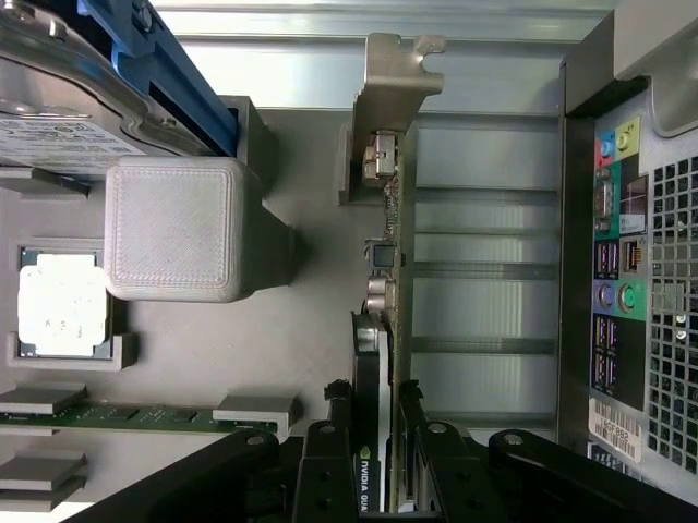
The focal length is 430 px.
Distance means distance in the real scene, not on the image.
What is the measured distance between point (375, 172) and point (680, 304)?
120 mm

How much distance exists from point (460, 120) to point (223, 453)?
0.199m

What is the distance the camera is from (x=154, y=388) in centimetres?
22.1

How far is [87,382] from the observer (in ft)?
0.725

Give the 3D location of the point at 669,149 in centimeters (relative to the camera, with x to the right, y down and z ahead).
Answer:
(12.2, -4.5, 16.1)

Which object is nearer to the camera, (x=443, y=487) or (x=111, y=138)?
(x=443, y=487)

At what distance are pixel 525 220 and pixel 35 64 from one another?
21.1 cm

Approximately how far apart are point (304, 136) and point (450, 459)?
6.89 inches

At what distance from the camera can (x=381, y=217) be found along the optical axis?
221mm

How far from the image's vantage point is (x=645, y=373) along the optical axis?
0.171 meters

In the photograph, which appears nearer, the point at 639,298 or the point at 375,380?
the point at 375,380

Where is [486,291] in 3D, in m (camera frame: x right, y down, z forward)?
(0.073, 0.013, 0.226)

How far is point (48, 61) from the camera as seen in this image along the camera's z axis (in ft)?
0.291

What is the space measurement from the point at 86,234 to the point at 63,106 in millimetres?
126

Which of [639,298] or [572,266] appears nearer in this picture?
[639,298]

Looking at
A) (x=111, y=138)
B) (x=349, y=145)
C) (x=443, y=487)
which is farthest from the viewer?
(x=349, y=145)

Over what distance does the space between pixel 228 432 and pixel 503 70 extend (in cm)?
22.8

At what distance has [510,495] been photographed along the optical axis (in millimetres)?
96

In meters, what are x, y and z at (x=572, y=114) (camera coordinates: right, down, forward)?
(0.110, -0.074, 0.208)

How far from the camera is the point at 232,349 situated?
0.724 ft

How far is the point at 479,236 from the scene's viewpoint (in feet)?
0.744

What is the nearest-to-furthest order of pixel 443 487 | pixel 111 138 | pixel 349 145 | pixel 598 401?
pixel 443 487 → pixel 111 138 → pixel 349 145 → pixel 598 401

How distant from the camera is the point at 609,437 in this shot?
194 millimetres
